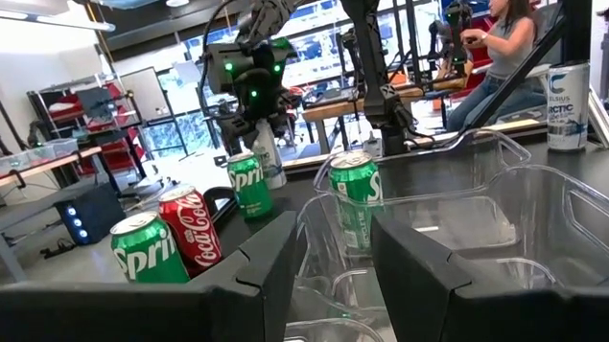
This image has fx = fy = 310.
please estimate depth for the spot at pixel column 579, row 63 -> 0.56 metres
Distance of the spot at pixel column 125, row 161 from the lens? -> 5.24 metres
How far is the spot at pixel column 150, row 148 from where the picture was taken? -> 5.23 metres
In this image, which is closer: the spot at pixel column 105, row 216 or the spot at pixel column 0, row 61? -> the spot at pixel column 105, row 216
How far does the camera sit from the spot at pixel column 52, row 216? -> 4.24 metres
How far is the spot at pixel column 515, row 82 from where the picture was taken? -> 0.68 metres
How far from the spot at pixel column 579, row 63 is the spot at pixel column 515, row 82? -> 0.13 metres
